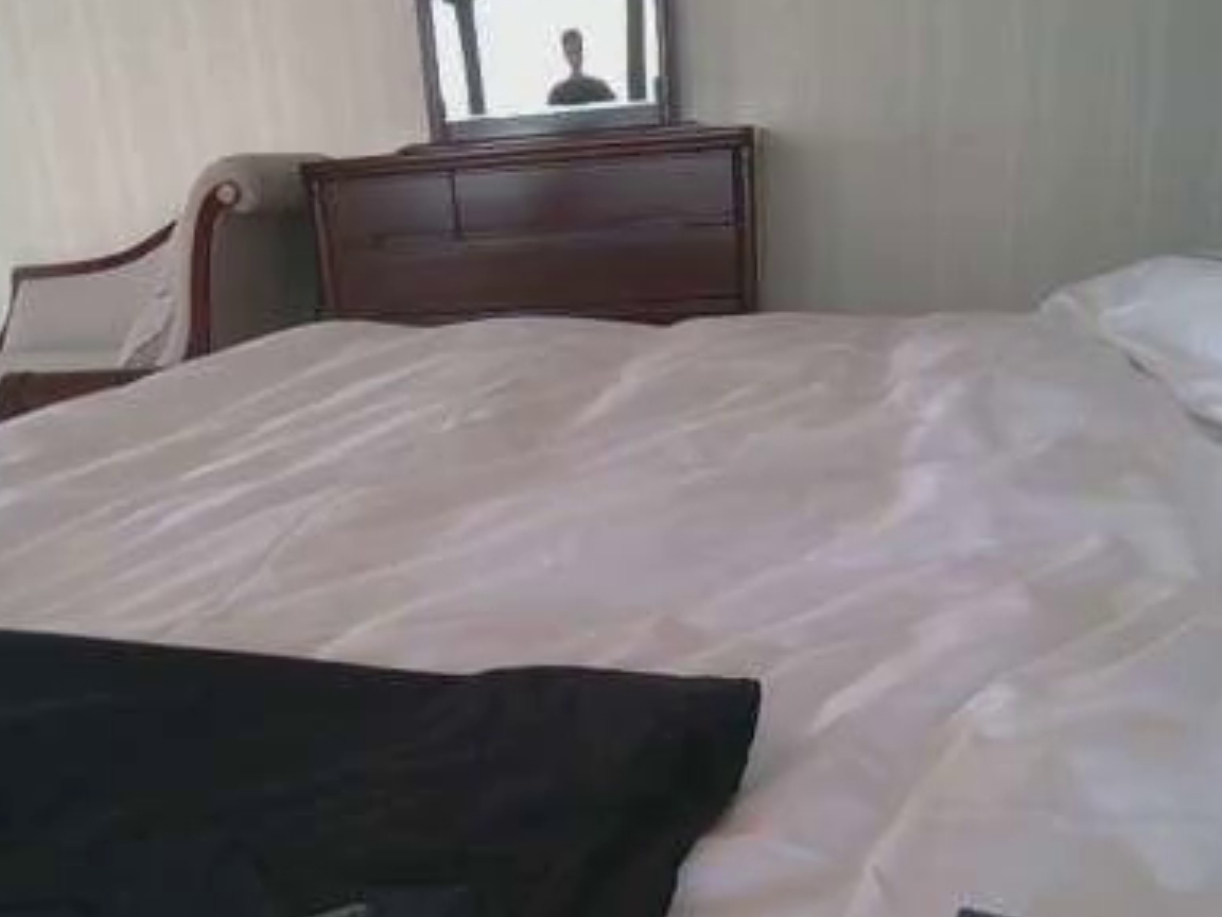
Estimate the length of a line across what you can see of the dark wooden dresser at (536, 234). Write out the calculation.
Actual size ~ 115.4 cm
Endpoints: (315, 253), (756, 217)
Apparent size = sqrt((756 - 315)**2 + (253 - 217)**2) = 442 px
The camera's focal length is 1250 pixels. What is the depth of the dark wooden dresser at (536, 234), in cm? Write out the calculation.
Depth = focal length * actual size / apparent size = 1250 * 115.4 / 442 = 326.4 cm
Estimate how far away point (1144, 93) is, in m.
3.254
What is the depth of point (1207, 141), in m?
3.271
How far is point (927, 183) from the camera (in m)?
3.427
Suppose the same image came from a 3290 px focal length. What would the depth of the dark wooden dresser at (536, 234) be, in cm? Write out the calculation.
Depth = focal length * actual size / apparent size = 3290 * 115.4 / 442 = 859.0 cm
